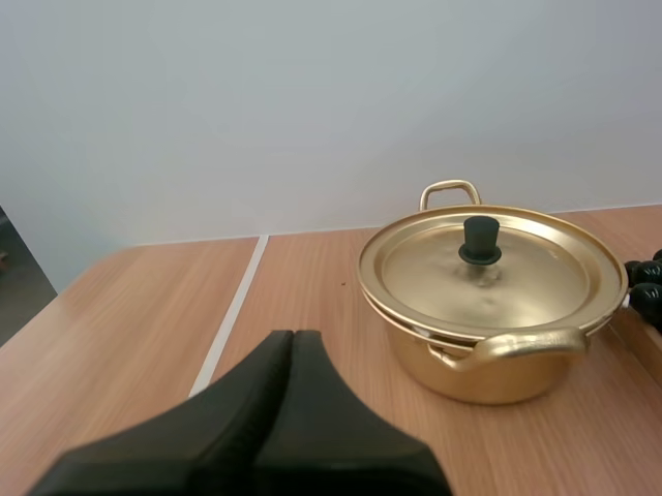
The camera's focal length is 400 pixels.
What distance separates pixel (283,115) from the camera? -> approx. 0.438 metres
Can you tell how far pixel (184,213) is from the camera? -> approx. 0.509 metres
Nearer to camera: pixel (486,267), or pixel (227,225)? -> pixel (486,267)
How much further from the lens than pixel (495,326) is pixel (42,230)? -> approx. 0.313 metres
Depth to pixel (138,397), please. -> approx. 0.300 metres
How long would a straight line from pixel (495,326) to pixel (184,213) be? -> approx. 0.411 metres
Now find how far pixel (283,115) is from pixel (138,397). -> approx. 0.306 metres
